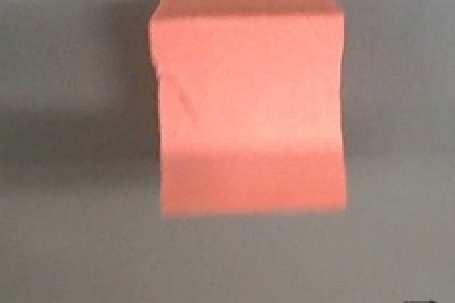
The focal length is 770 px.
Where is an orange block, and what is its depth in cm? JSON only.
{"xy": [250, 100], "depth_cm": 23.8}
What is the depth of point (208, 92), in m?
0.238
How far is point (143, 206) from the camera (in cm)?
30.7
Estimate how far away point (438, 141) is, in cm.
30.0
